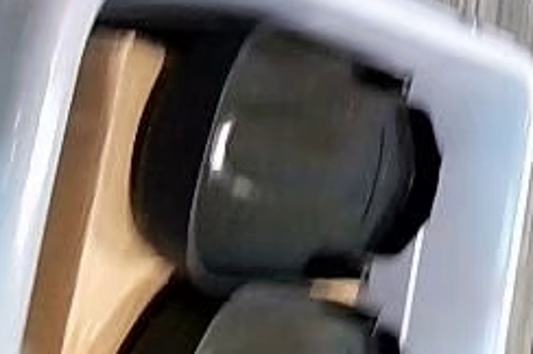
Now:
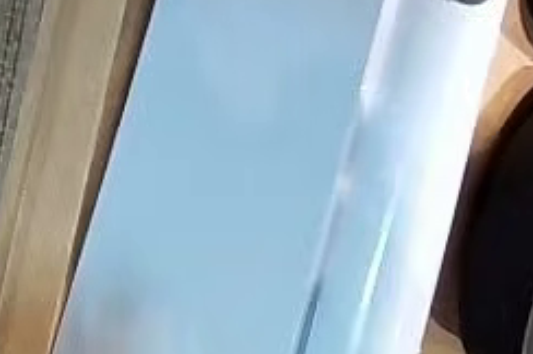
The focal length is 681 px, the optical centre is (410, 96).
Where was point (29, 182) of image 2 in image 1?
out of view
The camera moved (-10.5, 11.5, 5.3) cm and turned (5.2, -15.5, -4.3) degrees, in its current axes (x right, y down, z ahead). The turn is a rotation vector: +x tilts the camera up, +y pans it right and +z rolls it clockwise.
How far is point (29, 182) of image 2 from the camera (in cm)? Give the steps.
Match in image 1: out of view, so can't triangulate
Estimated depth ≈ 52.8 cm
